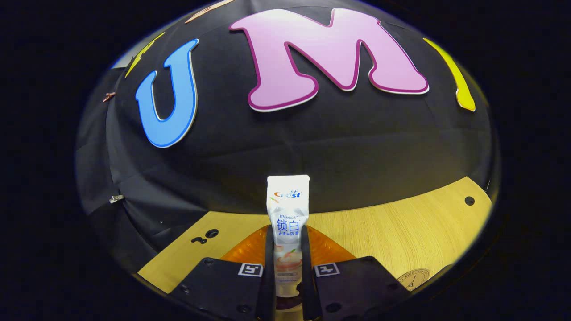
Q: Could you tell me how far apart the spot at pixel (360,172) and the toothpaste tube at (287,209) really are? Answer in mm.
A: 231
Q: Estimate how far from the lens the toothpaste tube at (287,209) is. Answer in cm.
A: 12.8
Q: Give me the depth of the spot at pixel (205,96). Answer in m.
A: 0.227
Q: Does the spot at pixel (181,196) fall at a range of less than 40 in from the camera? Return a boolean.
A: True
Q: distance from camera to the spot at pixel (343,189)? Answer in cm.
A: 32.3
